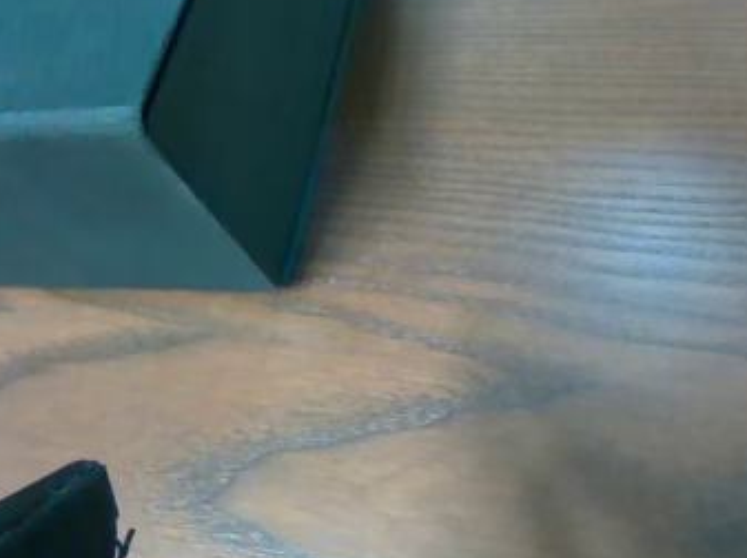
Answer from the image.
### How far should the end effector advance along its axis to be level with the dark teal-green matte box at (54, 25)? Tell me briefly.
0.106 m forward.

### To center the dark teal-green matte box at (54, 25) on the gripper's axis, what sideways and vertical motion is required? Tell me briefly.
0.097 m to the left and 0.050 m up should do it.

